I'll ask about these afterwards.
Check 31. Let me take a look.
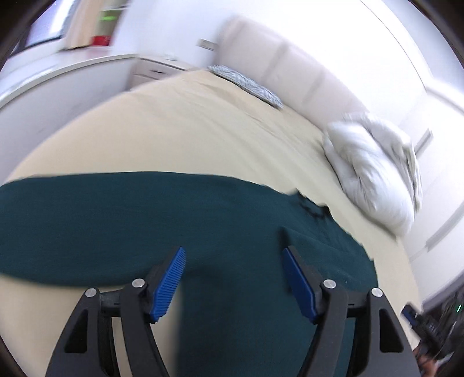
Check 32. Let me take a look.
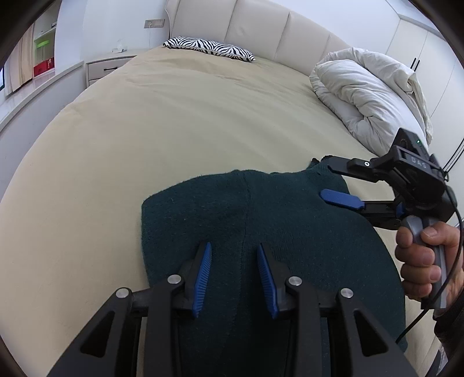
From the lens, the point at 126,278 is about 102 mm away.
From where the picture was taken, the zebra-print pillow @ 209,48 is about 816 mm away.
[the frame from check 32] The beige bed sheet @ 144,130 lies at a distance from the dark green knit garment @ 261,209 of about 177 mm.
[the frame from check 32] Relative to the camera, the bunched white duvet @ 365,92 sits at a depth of 396 mm.
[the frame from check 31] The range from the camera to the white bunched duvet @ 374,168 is 510 mm.
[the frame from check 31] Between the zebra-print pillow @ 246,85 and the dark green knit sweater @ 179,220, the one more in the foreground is the dark green knit sweater.
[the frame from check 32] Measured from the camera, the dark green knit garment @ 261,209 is 161 mm away.
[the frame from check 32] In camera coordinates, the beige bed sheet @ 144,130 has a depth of 201 mm.
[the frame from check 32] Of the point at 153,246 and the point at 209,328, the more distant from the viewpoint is the point at 153,246.
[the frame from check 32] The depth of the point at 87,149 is 158 mm.
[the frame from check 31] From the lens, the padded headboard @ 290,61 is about 1142 mm away.
